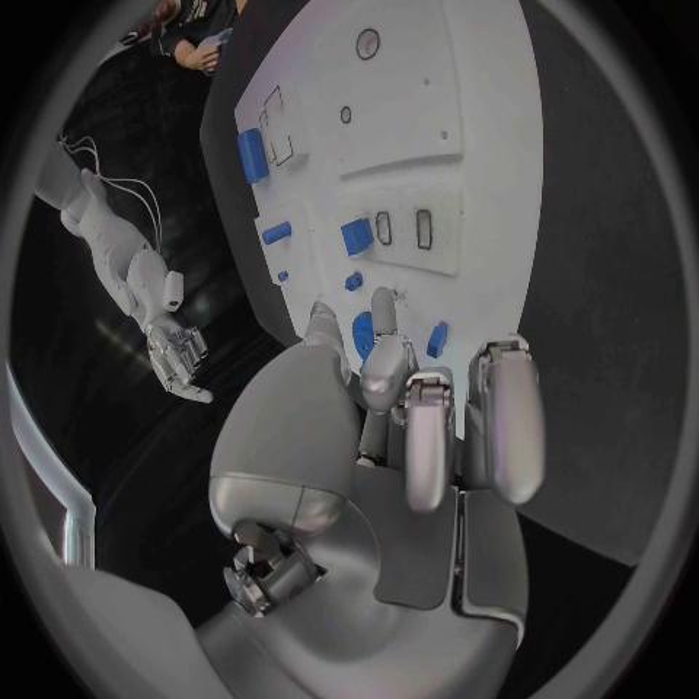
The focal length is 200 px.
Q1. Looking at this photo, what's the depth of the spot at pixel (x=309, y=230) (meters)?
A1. 0.229 meters

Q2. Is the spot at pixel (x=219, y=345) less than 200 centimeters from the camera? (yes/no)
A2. Yes

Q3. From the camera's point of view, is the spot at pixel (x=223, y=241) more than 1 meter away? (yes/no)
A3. No

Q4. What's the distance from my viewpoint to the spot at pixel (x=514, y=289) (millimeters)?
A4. 108 millimeters

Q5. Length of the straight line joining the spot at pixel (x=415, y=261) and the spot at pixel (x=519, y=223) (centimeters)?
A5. 8.3 centimeters

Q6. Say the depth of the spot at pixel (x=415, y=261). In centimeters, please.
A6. 15.3 centimeters

